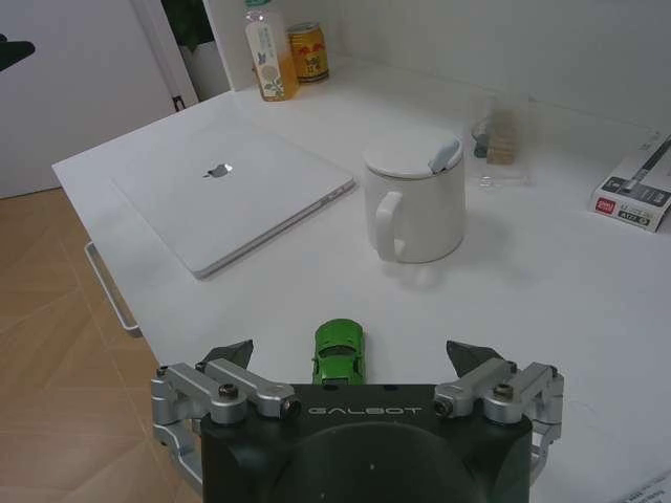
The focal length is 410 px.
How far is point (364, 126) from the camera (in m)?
0.600
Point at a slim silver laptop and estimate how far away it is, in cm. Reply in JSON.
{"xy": [233, 193], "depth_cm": 49.5}
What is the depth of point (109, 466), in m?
1.095
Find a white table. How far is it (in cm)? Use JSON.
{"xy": [545, 304], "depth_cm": 32.7}
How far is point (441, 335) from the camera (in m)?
0.321
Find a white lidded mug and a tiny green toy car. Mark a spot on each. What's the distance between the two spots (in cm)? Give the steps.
White lidded mug: pixel (414, 204), depth ~ 33.6 cm
Tiny green toy car: pixel (338, 353), depth ~ 29.9 cm
Difference across the image ~ 13.0 cm
Depth difference = 33.6 - 29.9 = 3.7 cm
Distance = sqrt(difference across the image**2 + depth difference**2) = sqrt(13.0**2 + 3.7**2) = 13.5 cm
